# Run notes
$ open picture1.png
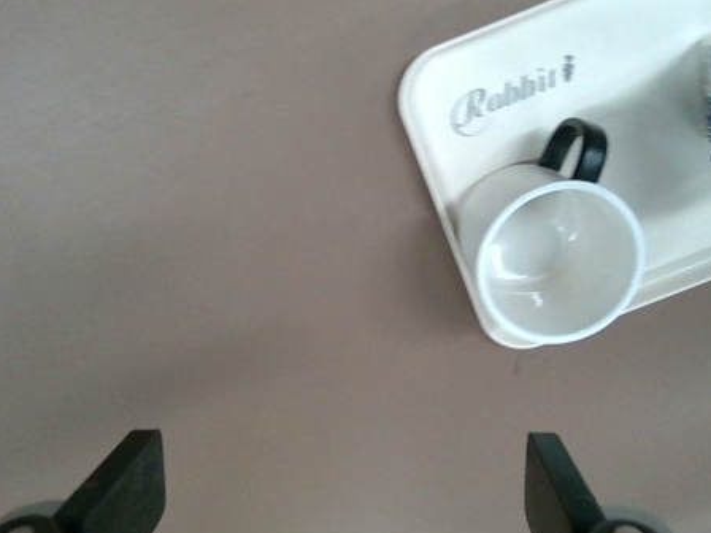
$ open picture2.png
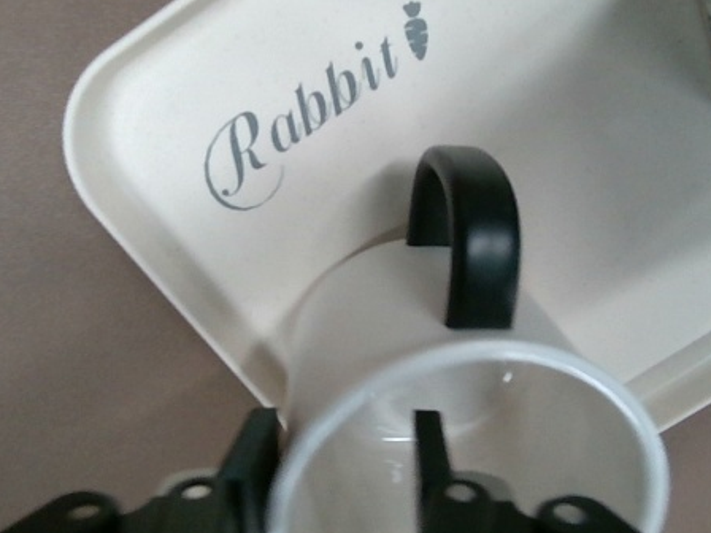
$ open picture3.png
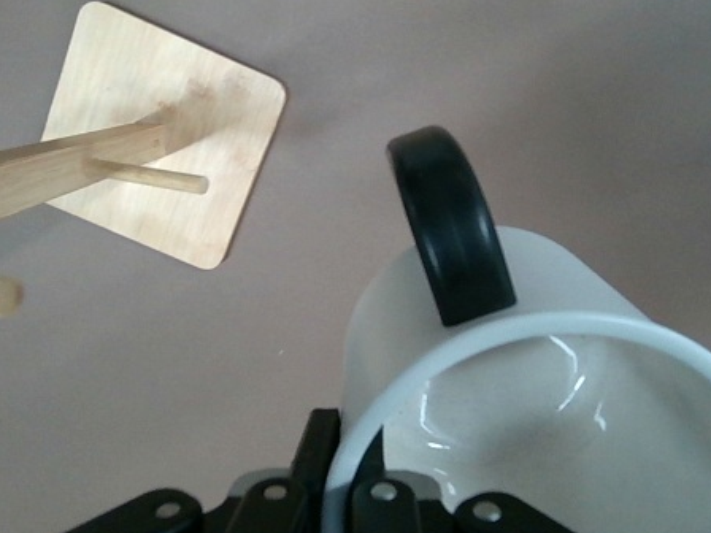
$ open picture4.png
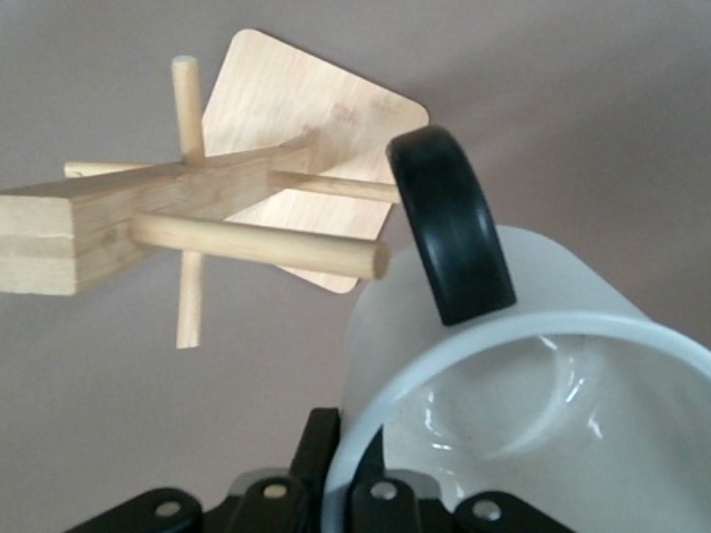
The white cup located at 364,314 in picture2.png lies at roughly 157mm from the camera.
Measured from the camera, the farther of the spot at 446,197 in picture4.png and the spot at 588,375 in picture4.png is the spot at 588,375 in picture4.png.
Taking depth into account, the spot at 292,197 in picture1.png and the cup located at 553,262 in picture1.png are 187mm apart.
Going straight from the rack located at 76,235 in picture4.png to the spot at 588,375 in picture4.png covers 158mm.
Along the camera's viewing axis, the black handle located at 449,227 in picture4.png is 114mm out.
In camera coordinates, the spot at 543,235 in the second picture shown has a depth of 213mm.
